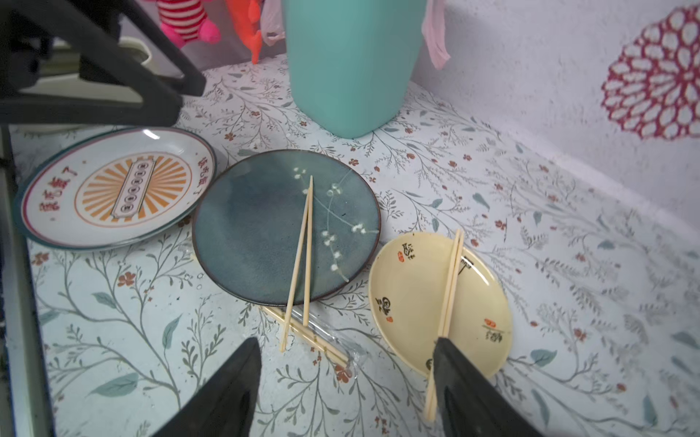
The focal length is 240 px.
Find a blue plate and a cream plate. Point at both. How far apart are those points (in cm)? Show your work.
Blue plate: pixel (246, 226), depth ≈ 29.3 cm
Cream plate: pixel (409, 267), depth ≈ 29.4 cm
Offset in the image plane ≈ 20.1 cm
Depth offset = 29.4 - 29.3 = 0.1 cm
Distance = √(offset in the image plane² + depth offset²) = √(20.1² + 0.1²) = 20.1 cm
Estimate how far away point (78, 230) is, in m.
0.266
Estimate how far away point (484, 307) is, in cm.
27.1
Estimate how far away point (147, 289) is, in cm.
24.7
